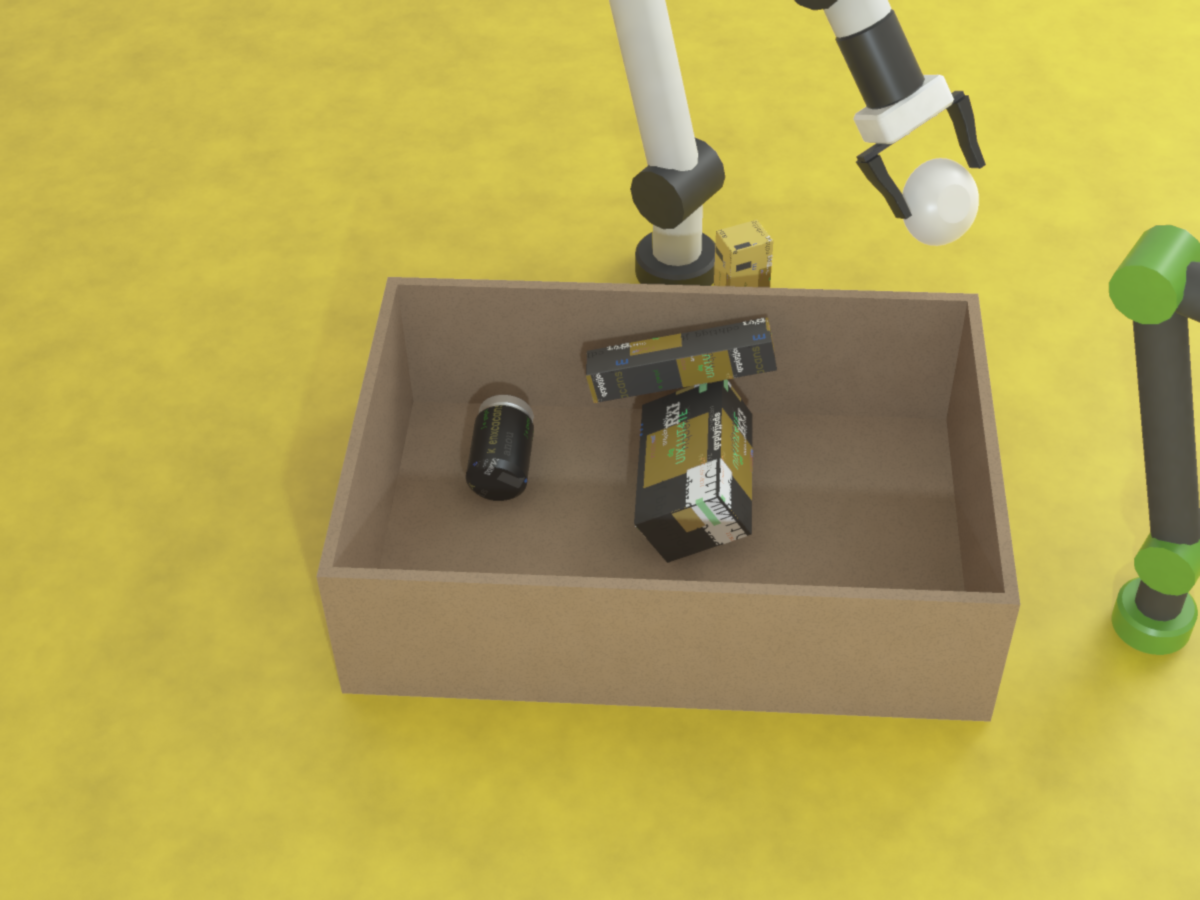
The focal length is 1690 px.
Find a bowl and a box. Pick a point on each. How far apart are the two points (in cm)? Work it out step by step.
Bowl: at (940, 201), depth: about 165.1 cm
Box: at (680, 360), depth: about 168.9 cm
Difference in the image plane: about 29.6 cm
Depth difference = 168.9 - 165.1 = 3.8 cm
Straight-line distance = sqrt(difference in the image plane^2 + depth difference^2) = sqrt(29.6^2 + 3.8^2) = 29.8 cm
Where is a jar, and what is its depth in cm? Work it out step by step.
Position in the image: (501, 448)
Edges: (493, 500), (507, 395)
Span in the image = sqrt((507 - 493)^2 + (500 - 395)^2) = 106 px
Actual span: about 11.3 cm
Depth = focal length * actual span / span in the image = 1690 * 11.3 / 106 = 180.2 cm
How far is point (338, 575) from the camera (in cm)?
145.7
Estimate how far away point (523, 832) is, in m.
1.471
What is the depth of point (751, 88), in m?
2.253
